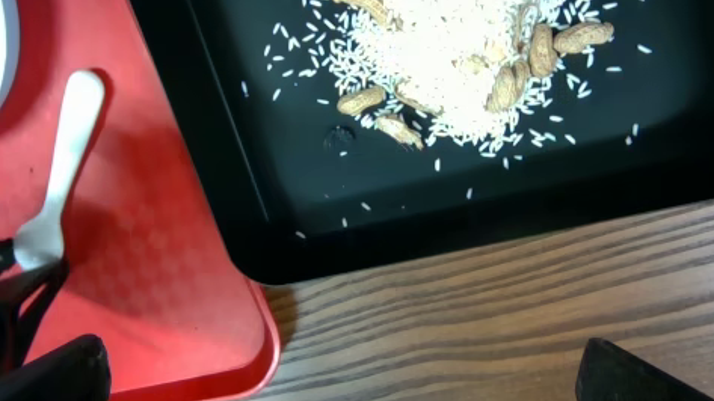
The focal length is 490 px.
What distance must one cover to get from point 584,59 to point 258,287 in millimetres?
219

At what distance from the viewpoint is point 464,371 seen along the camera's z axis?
11.98 inches

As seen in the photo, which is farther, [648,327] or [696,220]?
[648,327]

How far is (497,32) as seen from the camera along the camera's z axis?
23.3cm

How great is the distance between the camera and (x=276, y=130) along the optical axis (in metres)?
0.27

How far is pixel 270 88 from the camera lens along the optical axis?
26.5cm

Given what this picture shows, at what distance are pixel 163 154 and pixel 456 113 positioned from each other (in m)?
0.17

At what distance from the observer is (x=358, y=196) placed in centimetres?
27.8

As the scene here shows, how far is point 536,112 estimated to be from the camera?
0.810ft

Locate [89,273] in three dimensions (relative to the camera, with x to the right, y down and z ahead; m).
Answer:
(-0.181, 0.050, 0.328)

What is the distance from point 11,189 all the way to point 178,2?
0.18m

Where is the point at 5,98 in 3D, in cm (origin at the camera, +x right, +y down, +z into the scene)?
(-21.3, -6.2, 28.6)

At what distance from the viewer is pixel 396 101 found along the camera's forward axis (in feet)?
0.84

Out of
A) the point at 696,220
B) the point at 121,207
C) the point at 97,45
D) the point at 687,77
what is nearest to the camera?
the point at 687,77

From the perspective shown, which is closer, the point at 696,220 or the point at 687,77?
the point at 687,77

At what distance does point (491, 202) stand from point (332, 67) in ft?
0.36

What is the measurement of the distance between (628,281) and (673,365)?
0.193 ft

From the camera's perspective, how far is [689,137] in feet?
0.79

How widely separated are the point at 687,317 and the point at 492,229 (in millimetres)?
124

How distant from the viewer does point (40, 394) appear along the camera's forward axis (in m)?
0.07

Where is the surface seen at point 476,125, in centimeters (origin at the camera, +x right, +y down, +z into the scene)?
(6.1, -3.9, 25.2)

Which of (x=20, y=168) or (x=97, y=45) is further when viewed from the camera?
(x=20, y=168)

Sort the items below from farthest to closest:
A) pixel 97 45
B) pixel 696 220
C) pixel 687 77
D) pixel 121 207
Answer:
pixel 121 207 → pixel 97 45 → pixel 696 220 → pixel 687 77
